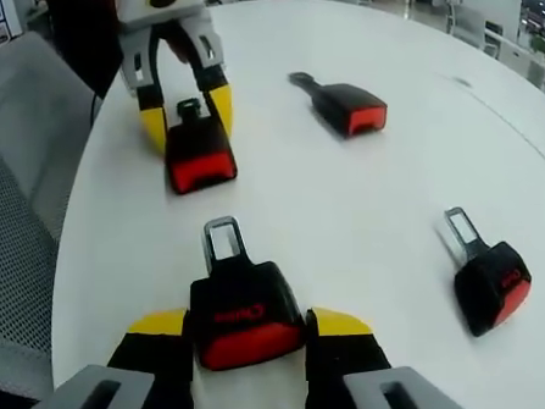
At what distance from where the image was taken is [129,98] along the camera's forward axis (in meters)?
0.358

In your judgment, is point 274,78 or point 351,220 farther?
point 274,78

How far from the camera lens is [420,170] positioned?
20.7 centimetres

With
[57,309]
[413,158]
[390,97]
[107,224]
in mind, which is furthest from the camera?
[390,97]

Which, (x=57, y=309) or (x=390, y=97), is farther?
(x=390, y=97)

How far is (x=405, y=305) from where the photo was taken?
0.132 m

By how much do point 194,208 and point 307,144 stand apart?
11.8cm

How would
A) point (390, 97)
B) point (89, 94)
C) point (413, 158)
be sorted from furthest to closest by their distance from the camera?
point (89, 94) → point (390, 97) → point (413, 158)

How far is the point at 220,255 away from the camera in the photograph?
0.507ft

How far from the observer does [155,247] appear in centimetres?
16.7

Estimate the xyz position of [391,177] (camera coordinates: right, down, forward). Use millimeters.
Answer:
(102, -22, 202)

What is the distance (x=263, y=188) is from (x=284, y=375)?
0.438 feet

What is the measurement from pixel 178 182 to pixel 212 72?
0.367ft

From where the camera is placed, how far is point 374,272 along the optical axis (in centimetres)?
14.9

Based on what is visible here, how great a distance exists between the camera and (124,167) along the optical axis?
22.9cm

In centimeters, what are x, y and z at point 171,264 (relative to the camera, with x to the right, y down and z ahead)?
(-6.6, 4.0, 15.8)

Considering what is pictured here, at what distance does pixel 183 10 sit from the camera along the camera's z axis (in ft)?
0.529

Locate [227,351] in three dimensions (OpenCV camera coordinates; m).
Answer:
(-0.018, 0.065, 0.101)

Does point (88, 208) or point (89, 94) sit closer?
point (88, 208)

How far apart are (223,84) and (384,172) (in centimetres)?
16.4

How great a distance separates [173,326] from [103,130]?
0.321 m

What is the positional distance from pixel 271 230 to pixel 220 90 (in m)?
0.139

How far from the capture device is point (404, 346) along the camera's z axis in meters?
0.116
